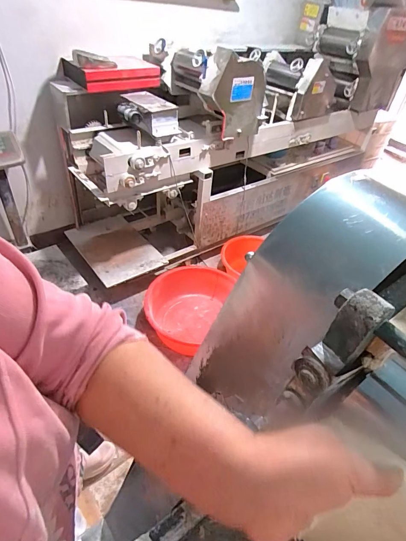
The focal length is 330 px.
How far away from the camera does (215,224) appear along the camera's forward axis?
6.859ft

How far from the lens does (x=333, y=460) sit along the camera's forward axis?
0.688 feet

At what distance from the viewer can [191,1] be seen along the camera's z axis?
65.55 inches

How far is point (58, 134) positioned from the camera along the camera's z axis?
1.690 m

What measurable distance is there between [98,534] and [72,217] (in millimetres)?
1913

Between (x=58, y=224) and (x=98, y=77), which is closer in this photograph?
(x=98, y=77)

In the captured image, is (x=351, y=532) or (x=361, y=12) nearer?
(x=351, y=532)

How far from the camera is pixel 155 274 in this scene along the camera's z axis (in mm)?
1937

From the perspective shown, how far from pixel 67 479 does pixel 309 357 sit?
270 mm

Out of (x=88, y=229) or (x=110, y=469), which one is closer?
(x=110, y=469)

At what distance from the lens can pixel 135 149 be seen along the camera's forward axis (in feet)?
5.101

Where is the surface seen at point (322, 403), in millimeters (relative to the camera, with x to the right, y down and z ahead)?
(115, 128, 313)

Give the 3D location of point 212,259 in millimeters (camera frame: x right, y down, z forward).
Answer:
(68, -80, 2287)

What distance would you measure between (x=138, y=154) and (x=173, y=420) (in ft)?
4.657

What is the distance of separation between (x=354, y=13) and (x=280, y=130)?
916mm

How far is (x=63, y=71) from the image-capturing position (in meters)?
1.533

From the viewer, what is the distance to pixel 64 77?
1.557m

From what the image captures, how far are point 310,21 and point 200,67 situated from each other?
4.522 ft

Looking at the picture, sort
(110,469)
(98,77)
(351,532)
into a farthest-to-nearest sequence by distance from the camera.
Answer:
1. (98,77)
2. (110,469)
3. (351,532)

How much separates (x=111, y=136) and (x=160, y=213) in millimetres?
757

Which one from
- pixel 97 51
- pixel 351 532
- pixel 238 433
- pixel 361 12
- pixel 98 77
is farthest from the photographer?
pixel 361 12

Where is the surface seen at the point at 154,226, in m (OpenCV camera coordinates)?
(-0.360, -0.331, 2.438)

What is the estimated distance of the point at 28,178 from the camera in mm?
1799
